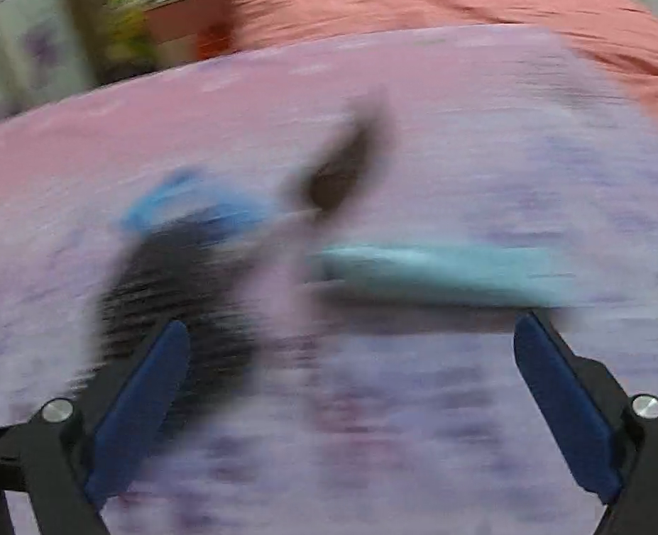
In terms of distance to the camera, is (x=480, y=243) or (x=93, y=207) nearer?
(x=480, y=243)

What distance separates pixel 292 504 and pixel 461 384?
78 mm

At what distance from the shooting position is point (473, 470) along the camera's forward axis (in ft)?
0.457

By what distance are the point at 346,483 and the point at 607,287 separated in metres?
0.143

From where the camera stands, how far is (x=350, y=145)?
0.256m

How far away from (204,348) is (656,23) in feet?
5.172

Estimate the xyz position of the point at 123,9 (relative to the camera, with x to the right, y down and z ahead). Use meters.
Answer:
(-0.993, -1.164, 1.621)

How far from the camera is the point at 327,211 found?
0.226 m

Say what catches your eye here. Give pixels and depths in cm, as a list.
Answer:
- tube [442,272]: 17.0 cm
- blue packet [187,204]: 21.0 cm

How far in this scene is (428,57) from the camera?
0.324 metres

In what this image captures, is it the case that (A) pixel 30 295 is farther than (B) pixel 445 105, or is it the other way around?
(B) pixel 445 105

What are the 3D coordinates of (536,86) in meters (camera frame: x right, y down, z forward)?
(0.157, -0.133, 0.283)

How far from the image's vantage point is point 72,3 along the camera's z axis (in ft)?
5.334

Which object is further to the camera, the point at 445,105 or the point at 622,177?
the point at 445,105

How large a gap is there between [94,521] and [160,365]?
0.051 m

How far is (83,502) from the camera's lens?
5.3 cm

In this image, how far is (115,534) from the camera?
13.3 cm

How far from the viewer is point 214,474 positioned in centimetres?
14.9
